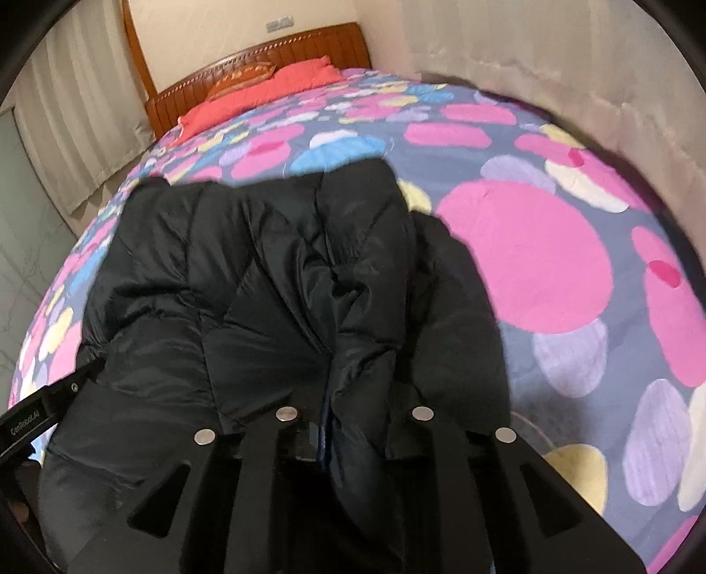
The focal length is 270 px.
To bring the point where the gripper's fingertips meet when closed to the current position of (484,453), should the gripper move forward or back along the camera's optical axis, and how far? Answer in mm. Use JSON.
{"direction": "back", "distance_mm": 67}

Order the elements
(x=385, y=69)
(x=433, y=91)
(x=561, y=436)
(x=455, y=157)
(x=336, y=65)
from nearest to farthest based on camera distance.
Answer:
(x=561, y=436), (x=455, y=157), (x=433, y=91), (x=385, y=69), (x=336, y=65)

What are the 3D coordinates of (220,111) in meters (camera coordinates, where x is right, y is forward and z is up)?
(-0.654, 0.958, 0.891)

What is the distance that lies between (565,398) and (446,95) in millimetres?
684

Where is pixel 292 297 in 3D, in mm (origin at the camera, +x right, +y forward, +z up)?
(-33, 137, 0)

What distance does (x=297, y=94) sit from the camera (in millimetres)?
930

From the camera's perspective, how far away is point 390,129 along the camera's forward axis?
1.265ft

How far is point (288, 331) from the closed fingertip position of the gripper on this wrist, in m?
0.042

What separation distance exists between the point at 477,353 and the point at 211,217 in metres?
0.175

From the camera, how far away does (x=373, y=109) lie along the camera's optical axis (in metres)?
0.503

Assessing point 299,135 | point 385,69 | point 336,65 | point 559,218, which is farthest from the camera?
point 336,65

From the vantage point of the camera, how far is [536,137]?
310 mm

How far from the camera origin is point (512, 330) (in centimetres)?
15.0

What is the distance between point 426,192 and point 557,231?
0.131 meters

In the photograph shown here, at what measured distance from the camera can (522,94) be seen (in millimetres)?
350

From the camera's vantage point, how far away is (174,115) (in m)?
1.159

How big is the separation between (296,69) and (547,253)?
1.463 metres

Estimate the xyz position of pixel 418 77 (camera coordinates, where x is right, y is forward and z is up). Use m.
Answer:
(0.206, 0.667, 0.732)

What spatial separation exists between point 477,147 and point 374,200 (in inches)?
10.36

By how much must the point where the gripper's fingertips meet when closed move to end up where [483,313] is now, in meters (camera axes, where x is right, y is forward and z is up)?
(0.064, 0.001, 0.029)

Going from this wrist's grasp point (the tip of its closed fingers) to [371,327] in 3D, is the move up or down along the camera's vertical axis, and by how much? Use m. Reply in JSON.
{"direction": "up", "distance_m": 0.025}

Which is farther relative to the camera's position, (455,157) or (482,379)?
(455,157)

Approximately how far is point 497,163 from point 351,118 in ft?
1.129

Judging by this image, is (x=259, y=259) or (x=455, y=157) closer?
(x=259, y=259)

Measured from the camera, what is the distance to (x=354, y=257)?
131mm

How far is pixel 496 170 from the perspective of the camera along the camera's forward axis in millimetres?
254
